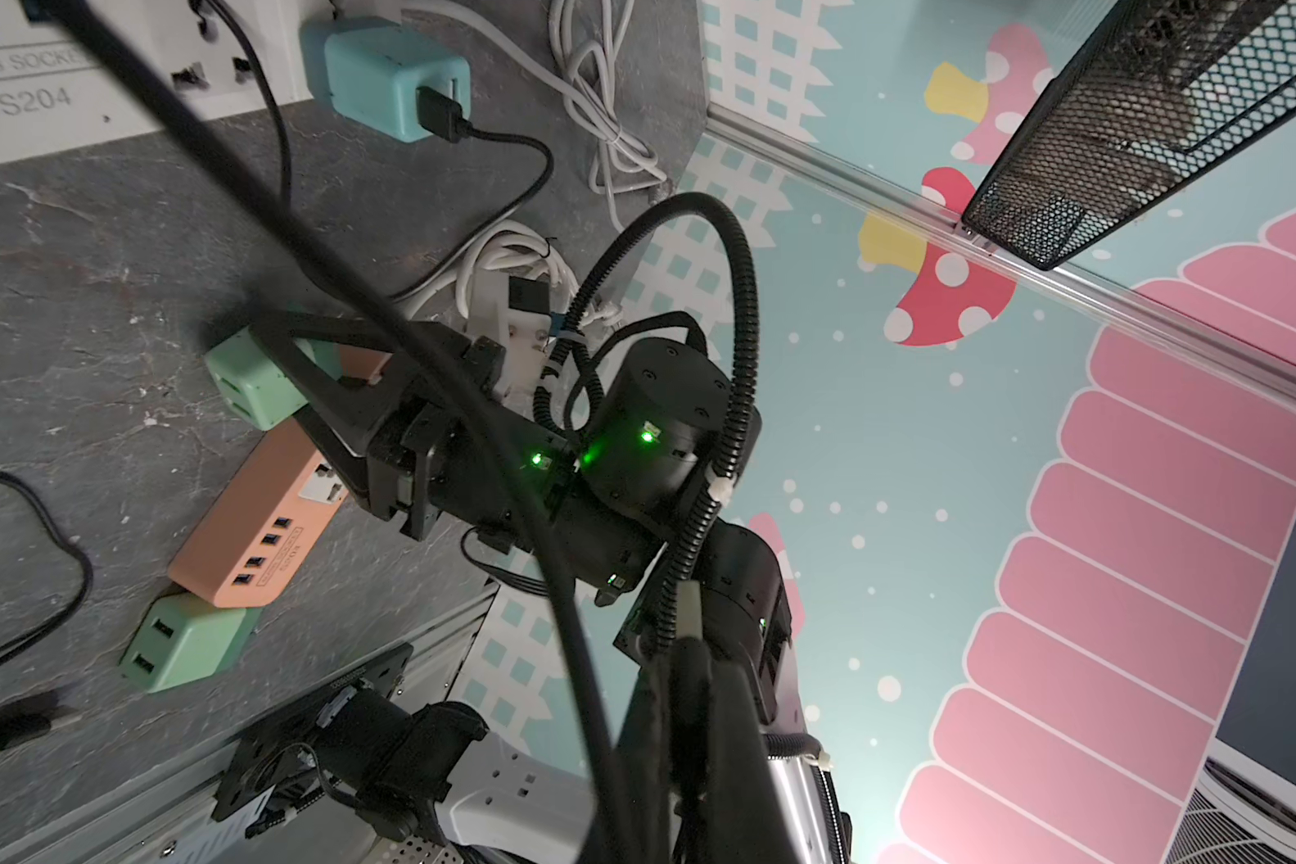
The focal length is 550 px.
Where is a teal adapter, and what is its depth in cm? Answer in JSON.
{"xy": [372, 60], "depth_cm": 19.9}
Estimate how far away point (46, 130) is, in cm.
15.1
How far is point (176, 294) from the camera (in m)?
0.23
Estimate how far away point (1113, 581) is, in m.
0.73
